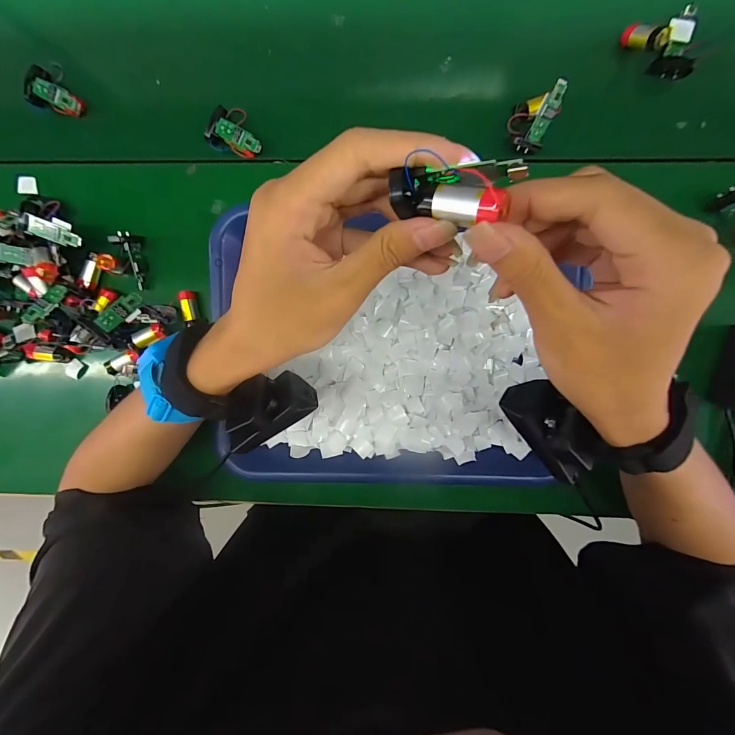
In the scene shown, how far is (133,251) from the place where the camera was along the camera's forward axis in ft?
1.120

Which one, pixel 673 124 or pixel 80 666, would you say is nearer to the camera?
pixel 80 666

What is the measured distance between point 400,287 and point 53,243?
1.041 feet

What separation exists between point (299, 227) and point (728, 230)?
40.1cm

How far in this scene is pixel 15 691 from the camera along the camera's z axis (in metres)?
0.177

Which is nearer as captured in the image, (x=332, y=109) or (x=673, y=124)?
(x=673, y=124)

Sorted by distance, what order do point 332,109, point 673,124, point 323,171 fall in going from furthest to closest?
point 332,109, point 673,124, point 323,171

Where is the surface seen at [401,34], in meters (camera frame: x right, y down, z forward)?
(0.062, -0.607, 0.647)

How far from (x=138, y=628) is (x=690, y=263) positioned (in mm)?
329

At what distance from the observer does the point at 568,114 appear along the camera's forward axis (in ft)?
1.329

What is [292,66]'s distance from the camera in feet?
2.069

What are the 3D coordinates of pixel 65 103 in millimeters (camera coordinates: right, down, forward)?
(-285, -250, 336)

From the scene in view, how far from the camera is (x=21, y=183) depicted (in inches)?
14.08

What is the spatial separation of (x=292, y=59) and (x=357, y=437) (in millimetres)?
682

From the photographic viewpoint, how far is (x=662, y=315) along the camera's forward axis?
5.04 inches

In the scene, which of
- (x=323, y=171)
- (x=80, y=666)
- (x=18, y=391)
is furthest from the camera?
(x=18, y=391)

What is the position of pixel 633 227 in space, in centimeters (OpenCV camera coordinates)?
(9.3, -4.9, 12.4)

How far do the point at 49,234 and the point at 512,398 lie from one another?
16.18 inches

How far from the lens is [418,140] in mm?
140

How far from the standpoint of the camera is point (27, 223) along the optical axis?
12.22 inches

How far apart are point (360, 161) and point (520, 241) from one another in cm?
6.9

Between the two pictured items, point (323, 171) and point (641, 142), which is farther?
point (641, 142)

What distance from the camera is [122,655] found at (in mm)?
204
